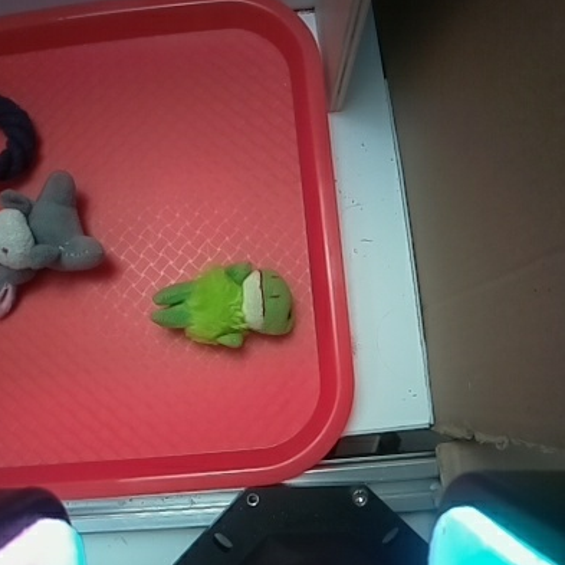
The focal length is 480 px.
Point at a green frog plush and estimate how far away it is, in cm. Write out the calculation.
Position in the image: (227, 304)
Edge pixels: (160, 326), (290, 289)
Span in the image = √((290 − 160)² + (326 − 289)²) = 135 px
Actual span ≈ 7.6 cm
Distance = focal length × actual span / span in the image = 480 × 7.6 / 135 = 27.0 cm
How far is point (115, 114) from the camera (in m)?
0.297
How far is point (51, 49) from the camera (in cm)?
30.0
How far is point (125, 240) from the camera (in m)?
0.291
